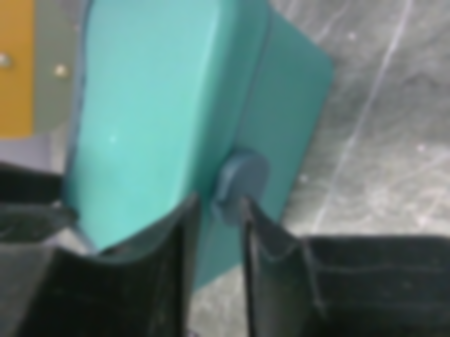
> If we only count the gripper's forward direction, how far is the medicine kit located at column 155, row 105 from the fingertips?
4.3 centimetres in the pointing direction.
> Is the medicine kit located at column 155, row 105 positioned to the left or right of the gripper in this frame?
Left, judging by the image.
